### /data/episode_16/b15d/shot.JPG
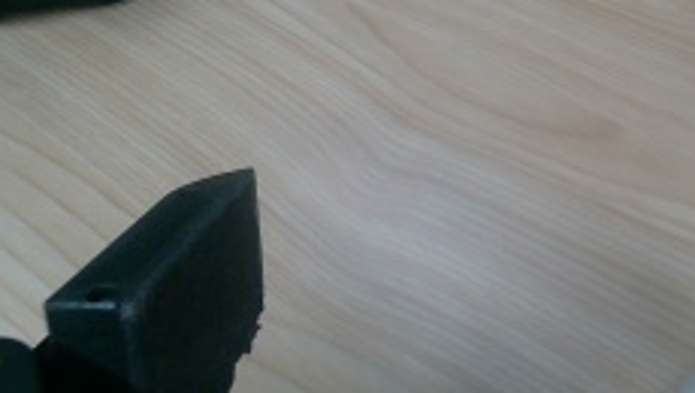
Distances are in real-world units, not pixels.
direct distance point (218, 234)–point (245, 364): 0.080 m
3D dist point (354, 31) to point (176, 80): 0.059 m
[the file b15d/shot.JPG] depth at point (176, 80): 0.216 m
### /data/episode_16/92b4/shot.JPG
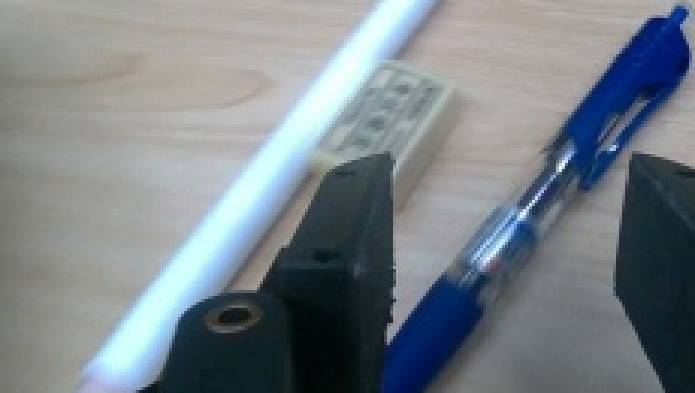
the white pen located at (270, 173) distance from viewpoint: 0.153 m
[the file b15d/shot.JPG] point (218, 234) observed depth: 0.087 m
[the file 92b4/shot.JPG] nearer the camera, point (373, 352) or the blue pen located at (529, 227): point (373, 352)
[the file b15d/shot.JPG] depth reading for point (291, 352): 0.160 m
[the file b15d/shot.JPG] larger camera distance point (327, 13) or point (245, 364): point (327, 13)
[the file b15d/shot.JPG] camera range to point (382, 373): 0.153 m
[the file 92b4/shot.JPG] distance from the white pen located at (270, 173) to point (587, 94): 0.079 m
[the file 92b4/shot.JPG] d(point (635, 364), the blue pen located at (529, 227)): 0.034 m
